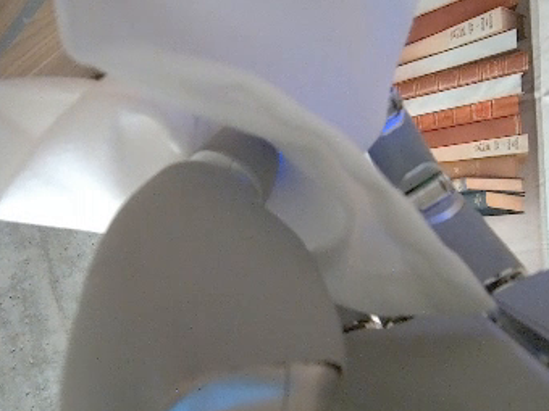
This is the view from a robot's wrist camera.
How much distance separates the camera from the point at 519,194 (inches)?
approximately 14.3in
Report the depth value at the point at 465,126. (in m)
approximately 0.380m
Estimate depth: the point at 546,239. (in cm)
approximately 35.7cm
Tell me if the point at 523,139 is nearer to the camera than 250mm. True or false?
false
